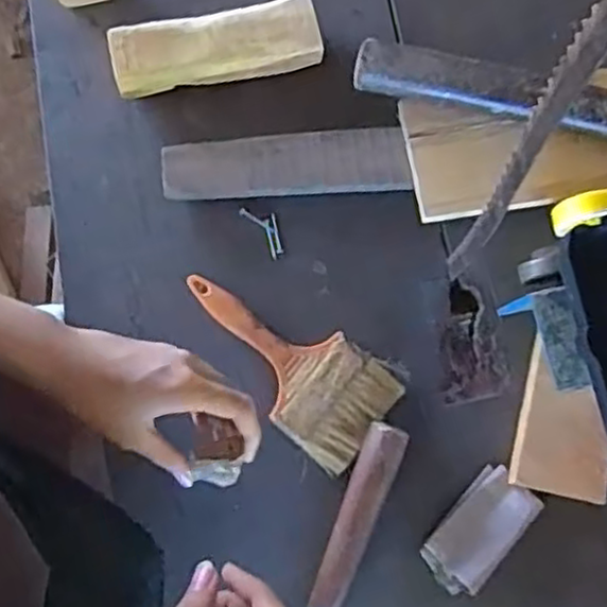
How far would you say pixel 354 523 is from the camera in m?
0.574

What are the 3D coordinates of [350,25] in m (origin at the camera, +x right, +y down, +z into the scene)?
(0.043, -0.254, 0.671)

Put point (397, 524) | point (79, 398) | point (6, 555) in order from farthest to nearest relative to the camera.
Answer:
point (397, 524)
point (79, 398)
point (6, 555)

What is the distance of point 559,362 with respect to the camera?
372mm

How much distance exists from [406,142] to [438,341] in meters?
0.167

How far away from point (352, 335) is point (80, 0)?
0.378m

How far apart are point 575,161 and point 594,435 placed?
0.716 ft

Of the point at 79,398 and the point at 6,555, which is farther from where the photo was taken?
the point at 79,398

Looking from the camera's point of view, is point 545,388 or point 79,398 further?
point 545,388

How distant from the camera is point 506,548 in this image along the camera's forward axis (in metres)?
0.591

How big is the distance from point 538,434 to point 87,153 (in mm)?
443

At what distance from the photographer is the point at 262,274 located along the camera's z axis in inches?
24.52

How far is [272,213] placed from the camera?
62.4cm

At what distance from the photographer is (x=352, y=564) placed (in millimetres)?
568

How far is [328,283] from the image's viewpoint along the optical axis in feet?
2.034

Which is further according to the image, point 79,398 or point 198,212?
point 198,212

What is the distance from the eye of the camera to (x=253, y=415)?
0.470 meters

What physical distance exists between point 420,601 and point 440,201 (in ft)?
1.033

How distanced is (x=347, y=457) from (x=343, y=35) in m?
0.376

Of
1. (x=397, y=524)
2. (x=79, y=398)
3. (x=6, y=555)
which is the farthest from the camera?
(x=397, y=524)

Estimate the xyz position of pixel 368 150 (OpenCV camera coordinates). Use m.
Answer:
(0.055, -0.129, 0.621)

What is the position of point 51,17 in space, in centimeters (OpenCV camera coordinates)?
(-22.2, -25.2, 63.5)

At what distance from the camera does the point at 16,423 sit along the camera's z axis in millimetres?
462
